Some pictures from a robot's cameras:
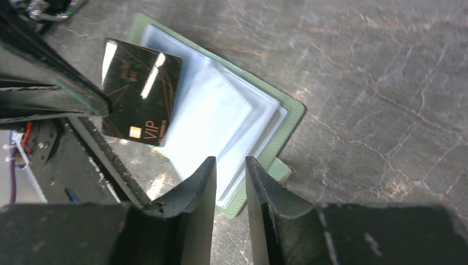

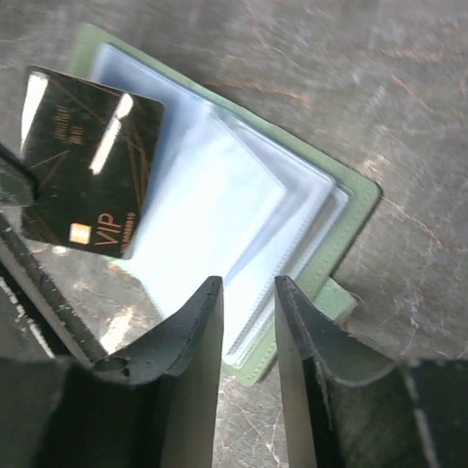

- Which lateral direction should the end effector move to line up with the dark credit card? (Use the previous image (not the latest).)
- Left
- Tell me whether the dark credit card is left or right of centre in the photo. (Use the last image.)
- Left
